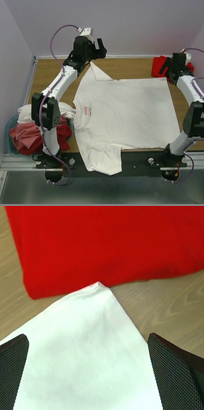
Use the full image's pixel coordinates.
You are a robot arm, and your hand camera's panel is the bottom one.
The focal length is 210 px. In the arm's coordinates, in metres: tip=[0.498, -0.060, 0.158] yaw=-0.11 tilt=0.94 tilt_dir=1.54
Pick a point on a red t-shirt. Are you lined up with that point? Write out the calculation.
Red t-shirt: pixel (109, 231)
Going straight down, the gripper lands at: (101, 332)
Error right in the image ≈ 0.014 m
Error up in the image ≈ 0.126 m
Image right, in the arm's axes = (cos(yaw), sin(yaw)) = (cos(-0.11), sin(-0.11)) = (0.994, -0.110)
Image up, in the arm's axes = (-sin(yaw), cos(yaw)) = (0.110, 0.994)
Move = error right × image right + error up × image up = 0.014 × (0.994, -0.110) + 0.126 × (0.110, 0.994) = (0.028, 0.124) m
Goal = tip + move = (0.498, -0.060) + (0.028, 0.124) = (0.526, 0.064) m
Length of the move = √(0.028² + 0.124²) = 0.127 m
Lined up (within 0.02 m)? 0.127 ≥ 0.02, so no
